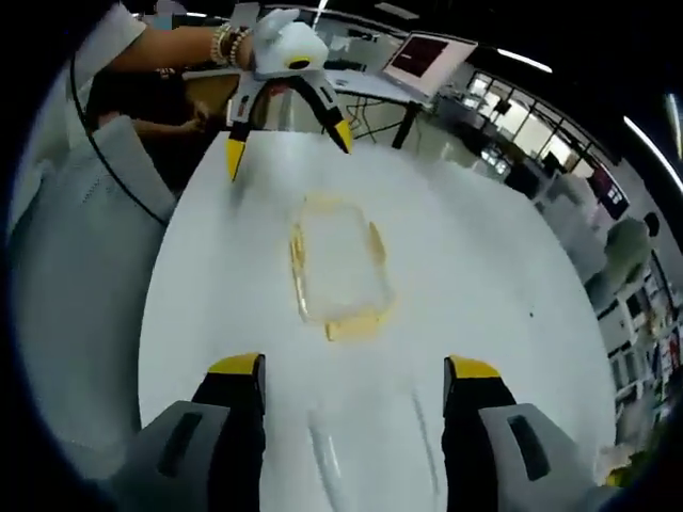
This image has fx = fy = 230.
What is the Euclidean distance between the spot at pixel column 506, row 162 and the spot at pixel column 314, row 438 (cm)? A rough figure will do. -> About 526 centimeters apart.
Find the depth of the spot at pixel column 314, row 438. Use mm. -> Depth: 153 millimeters.
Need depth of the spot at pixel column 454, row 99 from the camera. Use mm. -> Approximately 3953 millimeters.
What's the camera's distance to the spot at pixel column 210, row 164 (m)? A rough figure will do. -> Its depth is about 0.33 meters.
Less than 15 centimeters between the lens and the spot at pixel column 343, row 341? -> No
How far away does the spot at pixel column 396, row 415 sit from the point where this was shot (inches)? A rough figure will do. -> 7 inches, roughly.
